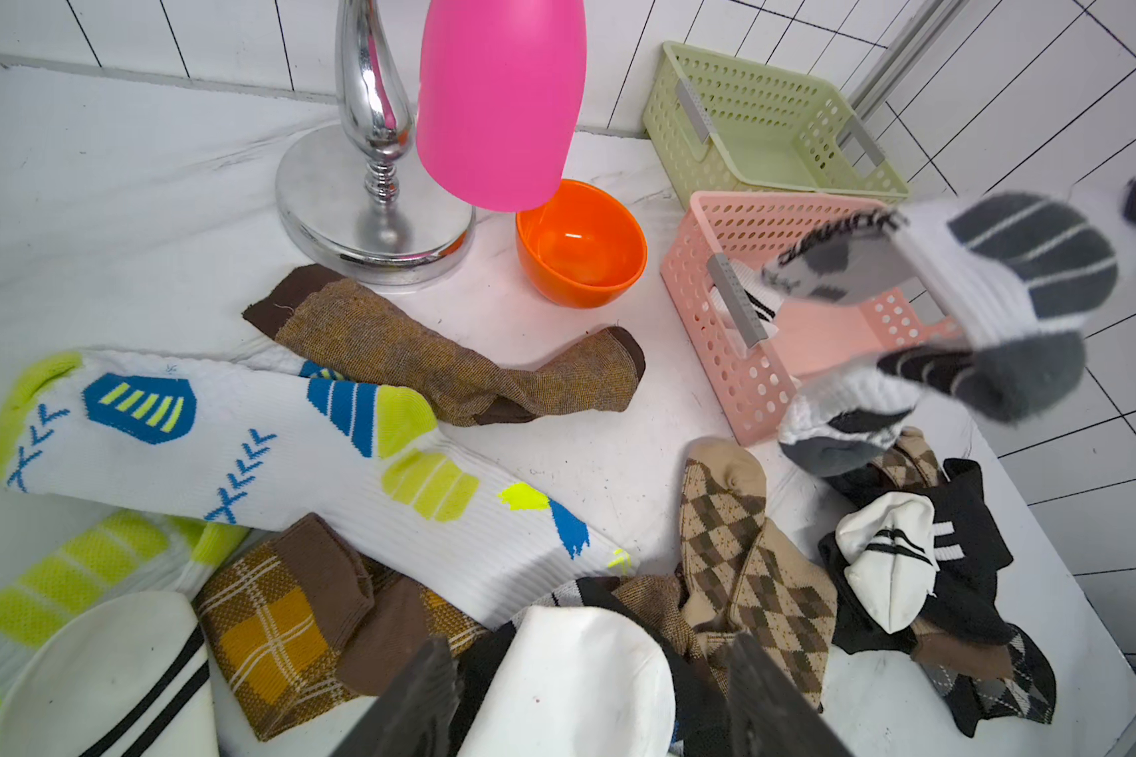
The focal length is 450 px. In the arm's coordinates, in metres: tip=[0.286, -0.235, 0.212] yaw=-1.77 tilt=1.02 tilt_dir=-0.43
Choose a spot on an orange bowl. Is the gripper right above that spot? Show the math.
Orange bowl: at (581, 239)
Going straight down, the gripper lands at: (453, 663)
Error right in the image ≈ 0.070 m
Error up in the image ≈ 0.312 m
Image right, in the arm's axes = (cos(yaw), sin(yaw)) = (cos(-1.77), sin(-1.77)) = (-0.198, -0.980)
Image up, in the arm's axes = (-sin(yaw), cos(yaw)) = (0.980, -0.198)
Move = error right * image right + error up * image up = 0.070 * (-0.198, -0.980) + 0.312 * (0.980, -0.198) = (0.292, -0.130) m
Goal = tip + move = (0.286, -0.235) + (0.292, -0.130) = (0.578, -0.365) m
Distance to move = sqrt(0.292^2 + (-0.130)^2) = 0.320 m
Lined up (within 0.02 m)? 0.320 >= 0.02, so no
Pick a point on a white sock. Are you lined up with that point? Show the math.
White sock: at (887, 533)
Going straight down, the gripper lands at: (453, 663)
Error right in the image ≈ 0.305 m
Error up in the image ≈ 0.081 m
Image right, in the arm's axes = (cos(yaw), sin(yaw)) = (cos(-1.77), sin(-1.77)) = (-0.198, -0.980)
Image up, in the arm's axes = (-sin(yaw), cos(yaw)) = (0.980, -0.198)
Move = error right * image right + error up * image up = 0.305 * (-0.198, -0.980) + 0.081 * (0.980, -0.198) = (0.019, -0.315) m
Goal = tip + move = (0.286, -0.235) + (0.019, -0.315) = (0.305, -0.550) m
Distance to move = sqrt(0.019^2 + (-0.315)^2) = 0.316 m
Lined up (within 0.02 m)? 0.316 >= 0.02, so no
